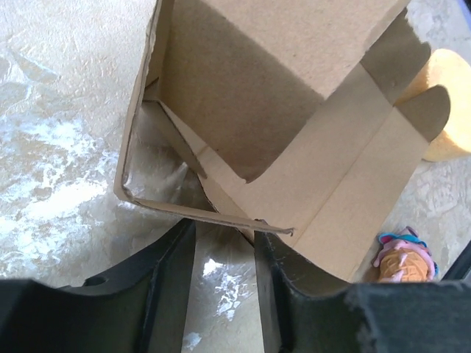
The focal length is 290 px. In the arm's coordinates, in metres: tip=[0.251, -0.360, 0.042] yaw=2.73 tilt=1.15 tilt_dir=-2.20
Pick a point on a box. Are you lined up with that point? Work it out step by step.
Box: pixel (254, 137)
Going straight down, the gripper lands at: (205, 230)
Error right in the picture: about -0.018 m, ignoring height (the point only appears right of the landing spot because of the viewpoint)
Error up in the picture: about 0.021 m
Picture right, in the arm's axes = (cos(yaw), sin(yaw)) = (cos(2.73), sin(2.73)) = (-0.916, 0.400)
Picture up, in the arm's axes = (-sin(yaw), cos(yaw)) = (-0.400, -0.916)
Move = error right * picture right + error up * picture up = -0.018 * (-0.916, 0.400) + 0.021 * (-0.400, -0.916) = (0.008, -0.026) m
Target = tip + move = (0.251, -0.360) + (0.008, -0.026) = (0.259, -0.386) m
Length of the move = sqrt(0.008^2 + (-0.026)^2) = 0.027 m
Lined up (within 0.02 m)? 0.027 >= 0.02, so no
